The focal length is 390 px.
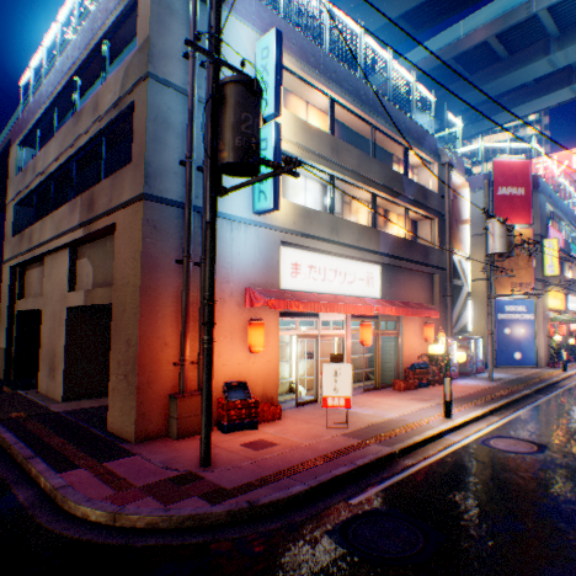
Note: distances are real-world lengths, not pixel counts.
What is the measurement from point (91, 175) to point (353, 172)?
9600mm

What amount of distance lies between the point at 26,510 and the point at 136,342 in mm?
3825

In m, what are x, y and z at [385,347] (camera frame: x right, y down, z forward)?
(4.62, 2.80, 18.02)

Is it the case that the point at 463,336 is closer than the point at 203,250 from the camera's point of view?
No

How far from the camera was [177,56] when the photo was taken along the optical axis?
34.6 feet

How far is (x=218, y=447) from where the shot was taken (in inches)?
344

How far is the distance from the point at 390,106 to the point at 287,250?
31.8ft

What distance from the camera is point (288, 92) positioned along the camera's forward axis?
14.8 m

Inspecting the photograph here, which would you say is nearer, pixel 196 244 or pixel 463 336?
pixel 196 244

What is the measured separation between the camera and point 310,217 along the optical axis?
44.9ft

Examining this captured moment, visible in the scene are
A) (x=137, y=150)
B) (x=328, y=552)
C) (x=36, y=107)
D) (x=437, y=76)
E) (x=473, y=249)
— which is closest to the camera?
(x=328, y=552)

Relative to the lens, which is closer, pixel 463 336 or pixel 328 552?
pixel 328 552

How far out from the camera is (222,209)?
11.2 metres

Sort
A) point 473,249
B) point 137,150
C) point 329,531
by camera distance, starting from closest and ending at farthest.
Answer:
1. point 329,531
2. point 137,150
3. point 473,249

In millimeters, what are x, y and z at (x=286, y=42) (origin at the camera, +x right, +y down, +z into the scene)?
(-5, -8158, 13371)

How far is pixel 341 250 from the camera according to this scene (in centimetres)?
1477

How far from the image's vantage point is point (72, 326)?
14361 millimetres

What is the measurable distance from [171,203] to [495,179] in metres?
23.1

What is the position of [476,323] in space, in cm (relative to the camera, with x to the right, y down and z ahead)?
(1252, 234, 2509)

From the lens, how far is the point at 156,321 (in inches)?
382

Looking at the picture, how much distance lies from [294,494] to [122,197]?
8386 mm

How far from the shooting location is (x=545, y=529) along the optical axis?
17.6ft

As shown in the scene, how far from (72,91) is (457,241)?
19322 millimetres
